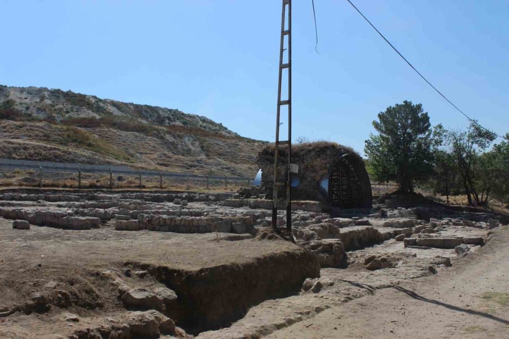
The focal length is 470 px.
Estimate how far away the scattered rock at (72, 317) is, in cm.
557.0
